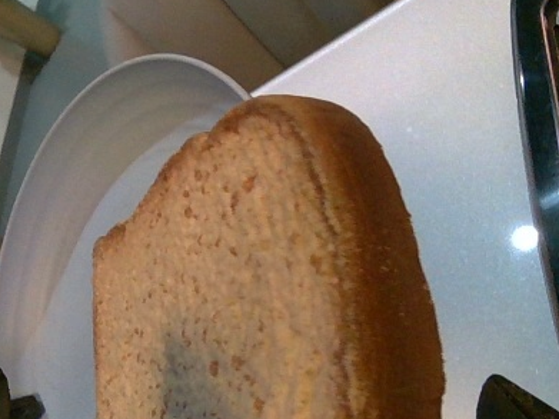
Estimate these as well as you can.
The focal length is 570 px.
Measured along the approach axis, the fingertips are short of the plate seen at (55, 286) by 164 mm.
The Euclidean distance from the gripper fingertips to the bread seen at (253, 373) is 5 mm.
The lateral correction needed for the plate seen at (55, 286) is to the left.
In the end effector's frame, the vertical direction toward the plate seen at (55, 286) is down.
